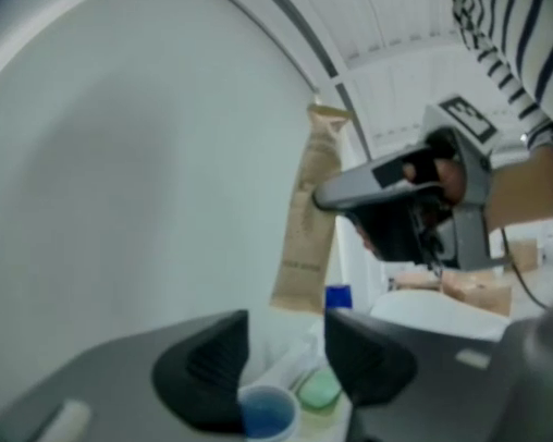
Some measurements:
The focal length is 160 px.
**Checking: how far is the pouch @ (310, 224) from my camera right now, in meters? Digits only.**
0.151

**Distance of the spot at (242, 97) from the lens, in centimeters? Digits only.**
51.4

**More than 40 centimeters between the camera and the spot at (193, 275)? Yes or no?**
no

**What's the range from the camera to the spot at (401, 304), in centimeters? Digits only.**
95.7

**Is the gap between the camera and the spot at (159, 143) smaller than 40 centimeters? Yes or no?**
yes

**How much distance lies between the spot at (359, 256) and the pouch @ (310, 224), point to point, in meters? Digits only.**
1.069

